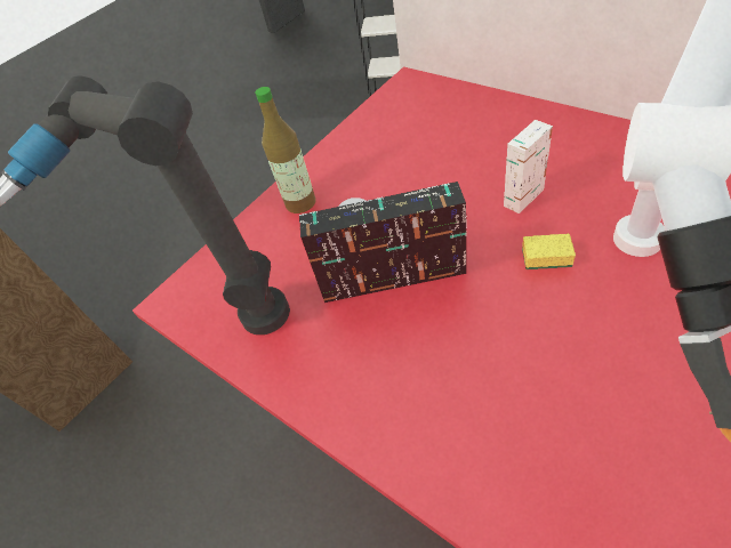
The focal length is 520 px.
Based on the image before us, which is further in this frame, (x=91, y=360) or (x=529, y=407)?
(x=91, y=360)

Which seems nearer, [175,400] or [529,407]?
[529,407]

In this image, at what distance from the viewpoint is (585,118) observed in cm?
129.1

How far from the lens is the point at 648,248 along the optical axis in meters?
0.979

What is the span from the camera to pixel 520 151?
100.4 cm

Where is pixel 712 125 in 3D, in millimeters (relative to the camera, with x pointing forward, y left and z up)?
(415, -277, 119)

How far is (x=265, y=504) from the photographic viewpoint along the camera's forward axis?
165.6cm

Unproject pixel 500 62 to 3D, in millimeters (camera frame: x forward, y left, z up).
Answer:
(1366, -356, 557)

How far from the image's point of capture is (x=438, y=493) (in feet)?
2.583

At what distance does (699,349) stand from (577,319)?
538 millimetres

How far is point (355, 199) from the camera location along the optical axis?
3.358ft

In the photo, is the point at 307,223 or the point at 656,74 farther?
the point at 656,74

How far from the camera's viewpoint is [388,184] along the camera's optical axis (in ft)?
4.099

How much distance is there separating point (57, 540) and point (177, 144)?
1.626 meters

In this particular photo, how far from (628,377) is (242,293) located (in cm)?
67.1

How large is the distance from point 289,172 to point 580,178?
64.8 cm

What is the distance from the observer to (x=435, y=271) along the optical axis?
102.2 centimetres
